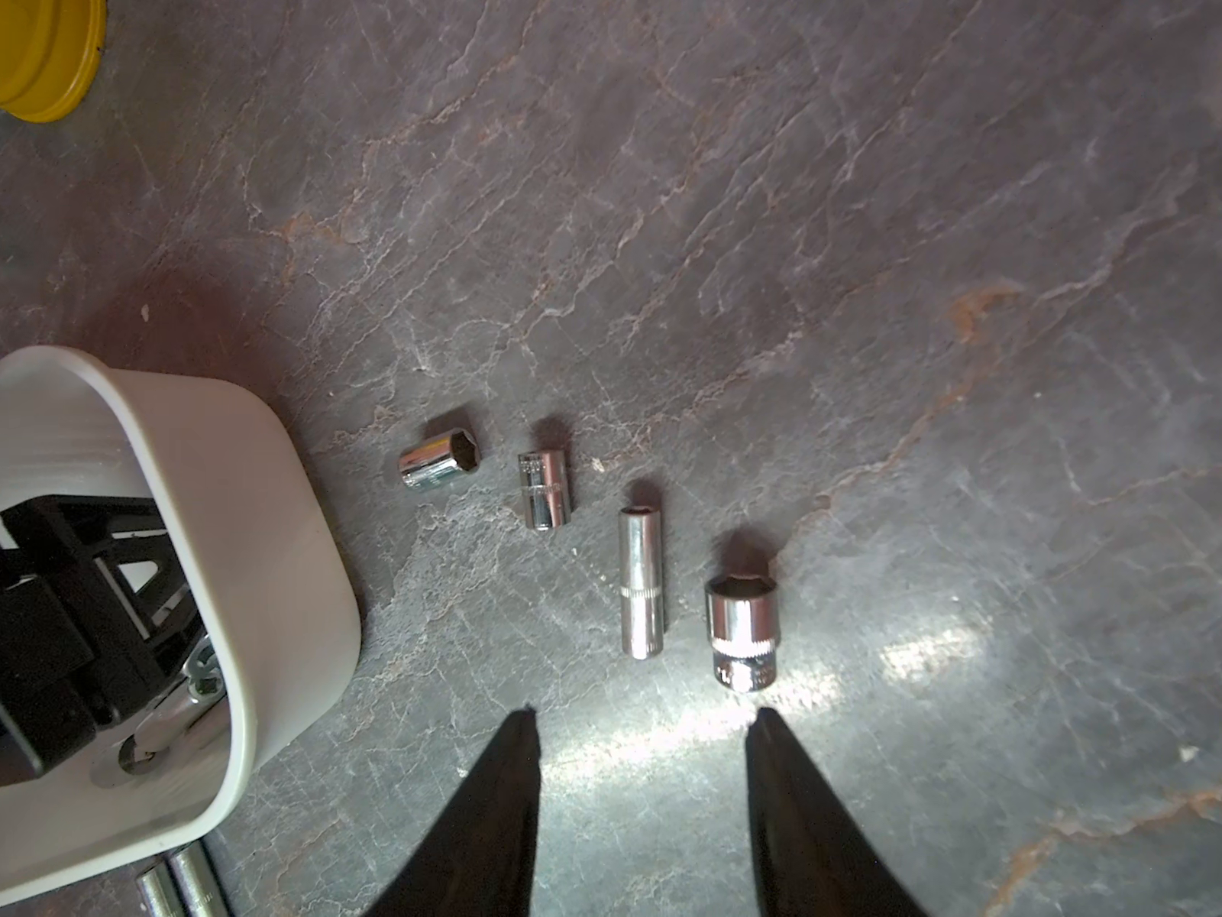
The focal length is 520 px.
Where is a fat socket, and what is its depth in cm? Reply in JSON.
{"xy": [741, 631], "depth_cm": 16.0}
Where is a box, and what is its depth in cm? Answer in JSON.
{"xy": [269, 509], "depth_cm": 19.5}
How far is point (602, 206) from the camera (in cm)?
18.2
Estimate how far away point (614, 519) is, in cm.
19.1
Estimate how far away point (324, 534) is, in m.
0.22
